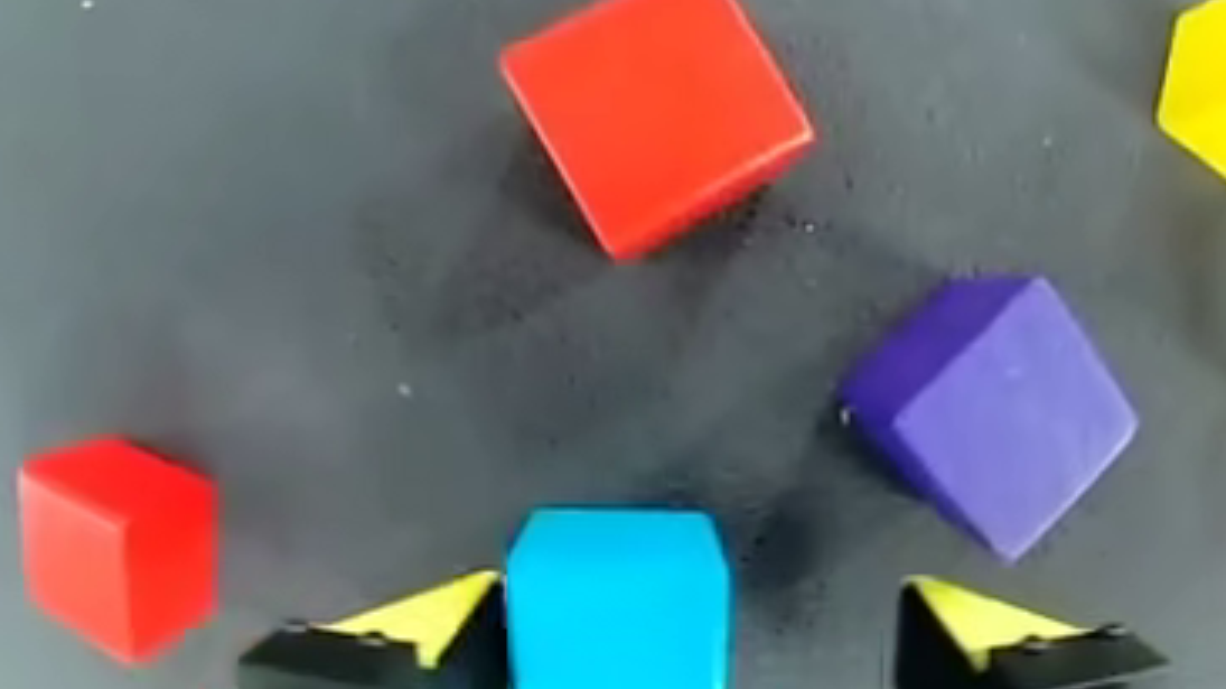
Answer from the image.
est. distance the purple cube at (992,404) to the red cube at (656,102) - 58 mm
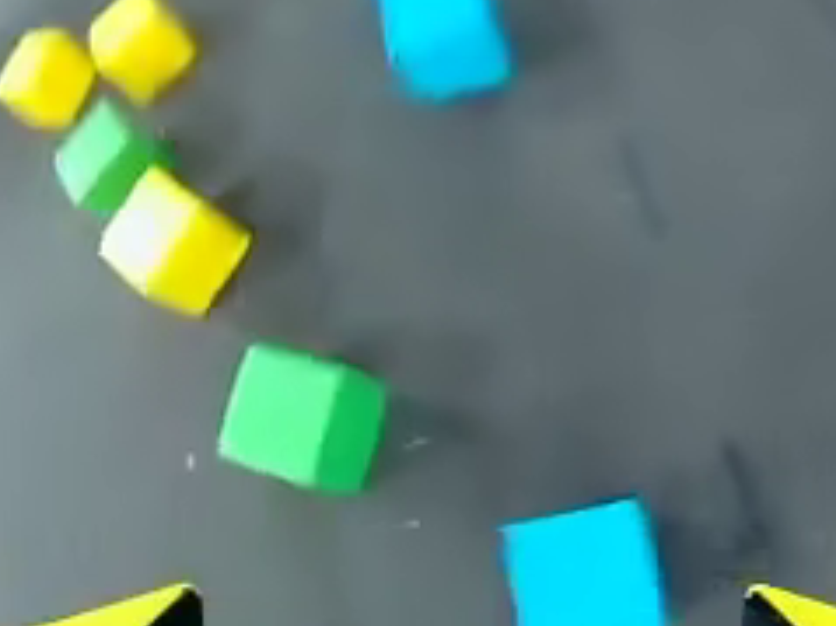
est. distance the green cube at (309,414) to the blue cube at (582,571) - 74 mm
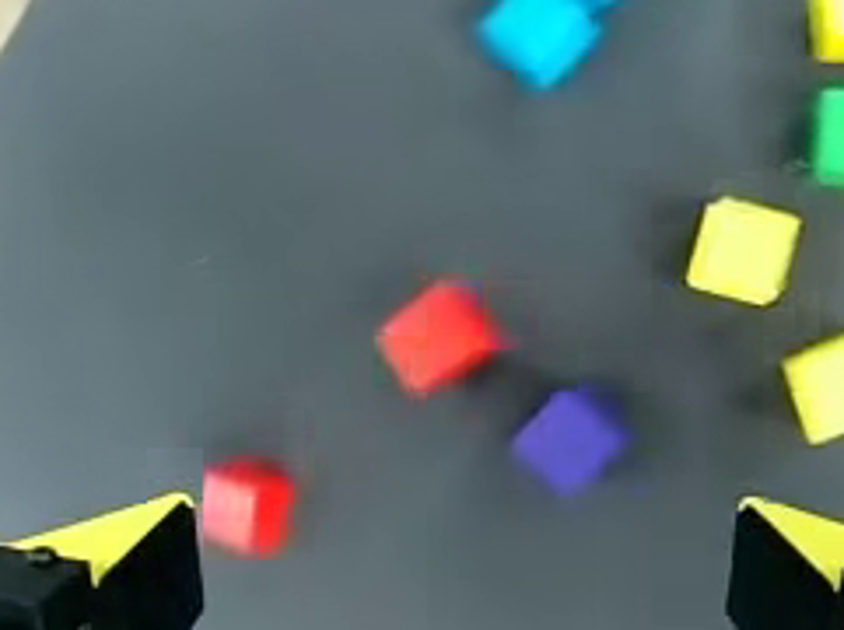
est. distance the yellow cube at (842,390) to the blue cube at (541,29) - 174 mm
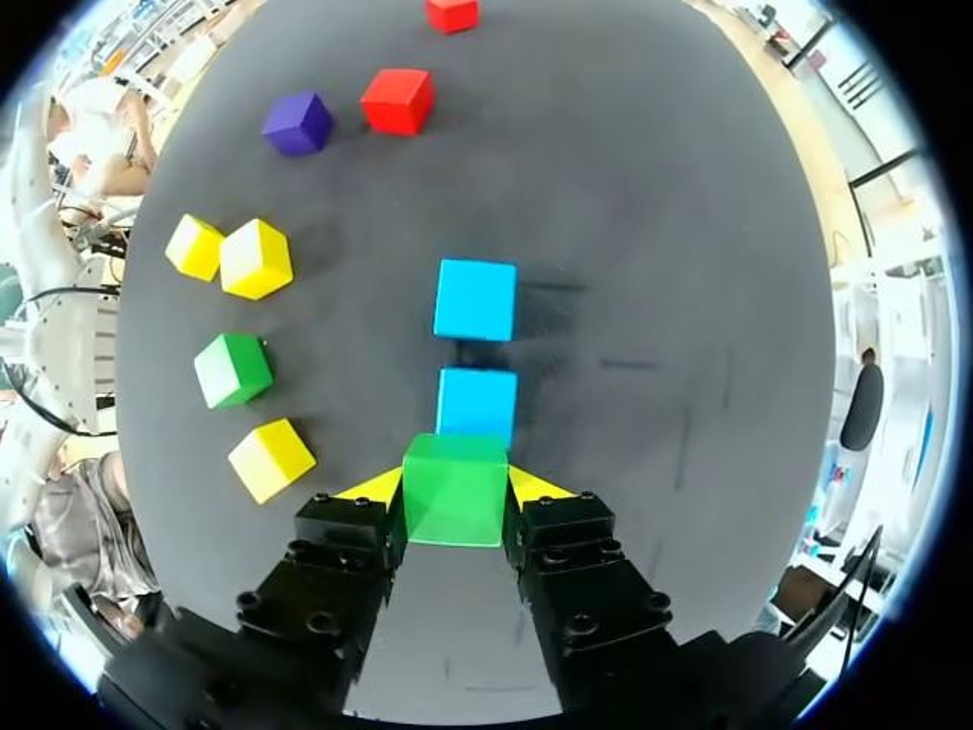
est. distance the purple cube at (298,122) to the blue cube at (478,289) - 145 mm
